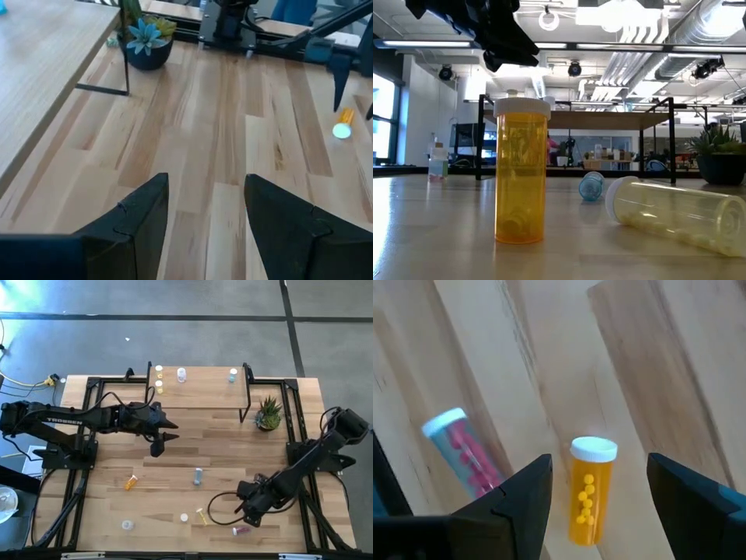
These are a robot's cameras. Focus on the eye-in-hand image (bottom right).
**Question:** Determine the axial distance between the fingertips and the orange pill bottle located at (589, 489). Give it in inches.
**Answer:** 1.1

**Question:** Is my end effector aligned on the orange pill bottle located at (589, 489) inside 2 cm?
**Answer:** no

